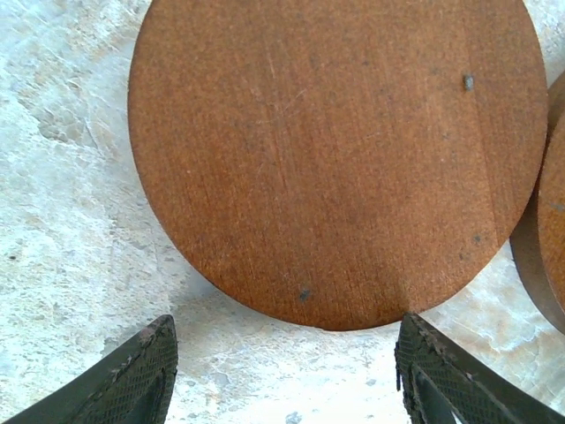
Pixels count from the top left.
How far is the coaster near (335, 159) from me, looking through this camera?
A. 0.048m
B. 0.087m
B
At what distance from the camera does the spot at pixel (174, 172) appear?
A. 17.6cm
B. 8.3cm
B
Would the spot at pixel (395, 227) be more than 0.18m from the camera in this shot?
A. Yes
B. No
B
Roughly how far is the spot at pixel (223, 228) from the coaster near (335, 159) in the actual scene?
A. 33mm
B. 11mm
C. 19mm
A
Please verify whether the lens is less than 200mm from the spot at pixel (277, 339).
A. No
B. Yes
B
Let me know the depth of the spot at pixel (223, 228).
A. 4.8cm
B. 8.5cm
B
